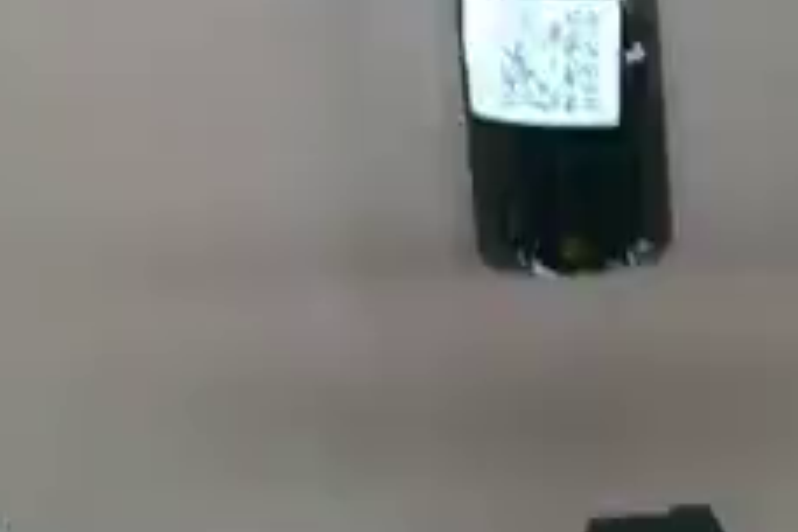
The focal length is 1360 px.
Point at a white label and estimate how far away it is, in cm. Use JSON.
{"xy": [540, 54], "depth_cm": 54.3}
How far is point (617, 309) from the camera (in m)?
0.644
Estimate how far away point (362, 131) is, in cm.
63.7
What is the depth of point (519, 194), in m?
0.560
